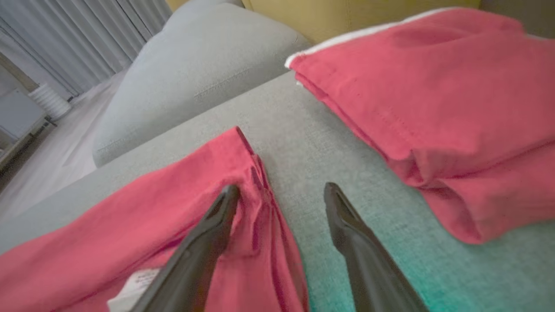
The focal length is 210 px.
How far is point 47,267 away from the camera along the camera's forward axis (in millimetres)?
133

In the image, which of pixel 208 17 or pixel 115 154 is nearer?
pixel 115 154

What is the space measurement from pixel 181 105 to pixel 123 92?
0.791ft

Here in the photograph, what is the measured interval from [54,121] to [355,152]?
3.586 metres

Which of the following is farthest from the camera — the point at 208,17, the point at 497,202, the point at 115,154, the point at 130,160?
the point at 208,17

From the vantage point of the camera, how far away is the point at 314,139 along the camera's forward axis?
0.156m

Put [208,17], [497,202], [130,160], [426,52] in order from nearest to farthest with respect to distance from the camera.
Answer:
[497,202] < [426,52] < [130,160] < [208,17]

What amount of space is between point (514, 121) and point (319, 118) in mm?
110

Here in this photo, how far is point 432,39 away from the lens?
0.399 feet

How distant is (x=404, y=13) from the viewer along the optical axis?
356mm

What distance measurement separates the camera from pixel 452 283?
81 millimetres

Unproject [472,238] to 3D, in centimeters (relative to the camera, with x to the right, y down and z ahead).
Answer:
(7.9, 2.7, 8.4)

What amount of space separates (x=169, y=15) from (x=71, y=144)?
6.926ft

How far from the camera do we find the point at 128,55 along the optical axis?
9.389 ft

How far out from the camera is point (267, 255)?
105 mm

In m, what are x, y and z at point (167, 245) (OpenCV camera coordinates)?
(-0.063, 0.041, 0.120)

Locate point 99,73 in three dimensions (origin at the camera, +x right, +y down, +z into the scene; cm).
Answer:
(-250.1, -139.5, 289.6)

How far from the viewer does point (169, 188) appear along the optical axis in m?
0.143

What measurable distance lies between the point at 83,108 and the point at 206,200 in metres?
3.118

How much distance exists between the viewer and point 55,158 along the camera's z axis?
5.150ft

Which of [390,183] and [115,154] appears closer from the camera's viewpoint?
[390,183]

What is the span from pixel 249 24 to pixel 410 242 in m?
0.632

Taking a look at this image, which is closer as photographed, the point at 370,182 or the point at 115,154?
the point at 370,182
